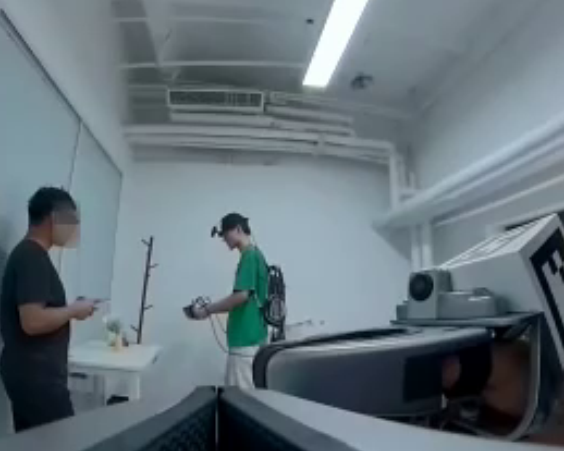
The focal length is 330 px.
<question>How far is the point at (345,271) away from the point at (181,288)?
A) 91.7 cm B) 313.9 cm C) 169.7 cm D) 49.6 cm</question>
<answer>C</answer>
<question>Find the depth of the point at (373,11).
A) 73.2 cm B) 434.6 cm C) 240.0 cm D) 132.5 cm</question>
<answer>C</answer>
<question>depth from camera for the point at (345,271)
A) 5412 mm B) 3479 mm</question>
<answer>B</answer>
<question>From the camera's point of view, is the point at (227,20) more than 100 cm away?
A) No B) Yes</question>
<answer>B</answer>
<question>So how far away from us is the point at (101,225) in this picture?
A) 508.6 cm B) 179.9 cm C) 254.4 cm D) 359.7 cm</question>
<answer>C</answer>
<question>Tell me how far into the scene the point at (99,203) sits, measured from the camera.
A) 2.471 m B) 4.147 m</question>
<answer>A</answer>
